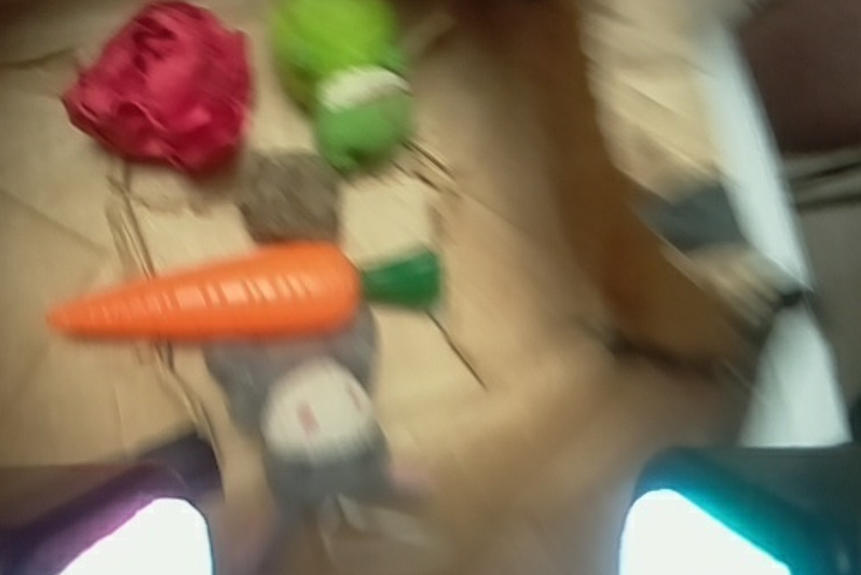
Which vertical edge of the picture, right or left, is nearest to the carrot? left
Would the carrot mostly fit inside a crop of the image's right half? no
